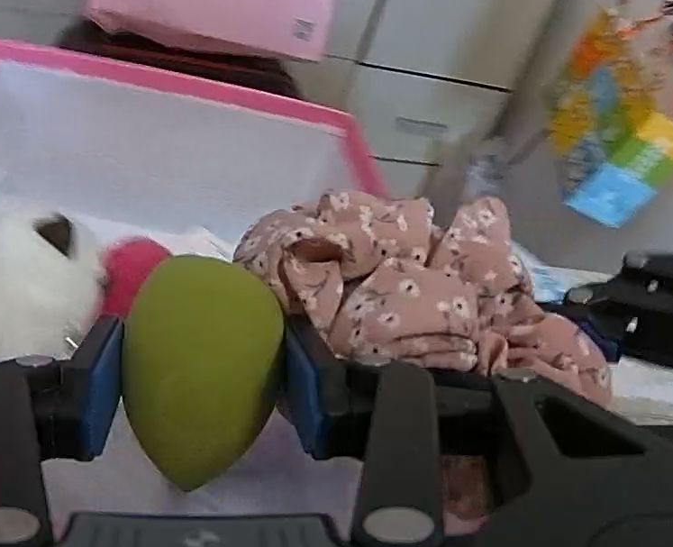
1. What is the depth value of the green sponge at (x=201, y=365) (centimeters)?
13.6 centimeters
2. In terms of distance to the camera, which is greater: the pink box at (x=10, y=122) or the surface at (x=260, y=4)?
The surface at (x=260, y=4)
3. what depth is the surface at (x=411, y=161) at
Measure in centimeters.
129.6 centimeters
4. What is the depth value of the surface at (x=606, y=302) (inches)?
7.7 inches
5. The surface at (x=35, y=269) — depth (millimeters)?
252 millimeters
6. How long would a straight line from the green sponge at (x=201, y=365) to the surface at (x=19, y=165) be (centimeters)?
26.7 centimeters
